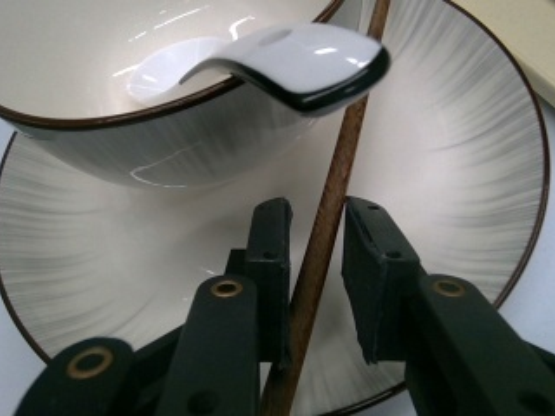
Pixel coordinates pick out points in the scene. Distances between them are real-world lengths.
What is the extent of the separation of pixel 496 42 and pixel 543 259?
7.4 centimetres

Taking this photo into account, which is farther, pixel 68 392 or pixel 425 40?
pixel 425 40

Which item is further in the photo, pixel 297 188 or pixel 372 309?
pixel 297 188

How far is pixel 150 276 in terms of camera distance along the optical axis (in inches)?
5.30

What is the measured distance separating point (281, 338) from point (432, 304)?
0.097ft

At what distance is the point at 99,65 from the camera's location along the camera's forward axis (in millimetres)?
137

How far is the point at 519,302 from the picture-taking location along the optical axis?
11.6 cm

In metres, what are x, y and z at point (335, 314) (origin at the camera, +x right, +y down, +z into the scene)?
(0.018, 0.033, 0.117)

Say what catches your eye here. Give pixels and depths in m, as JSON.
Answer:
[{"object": "white spoon", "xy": [292, 56], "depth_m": 0.058}]

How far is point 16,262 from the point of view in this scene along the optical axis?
0.393 feet

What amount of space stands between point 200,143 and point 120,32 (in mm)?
86

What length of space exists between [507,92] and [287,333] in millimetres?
107

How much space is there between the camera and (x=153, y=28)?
0.489 feet

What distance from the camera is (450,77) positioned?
140 mm

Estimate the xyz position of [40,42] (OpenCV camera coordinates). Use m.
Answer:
(-0.077, -0.054, 0.121)

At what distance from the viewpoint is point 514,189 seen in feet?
0.355

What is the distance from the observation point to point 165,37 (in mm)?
151

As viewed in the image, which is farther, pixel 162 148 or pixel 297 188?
pixel 297 188
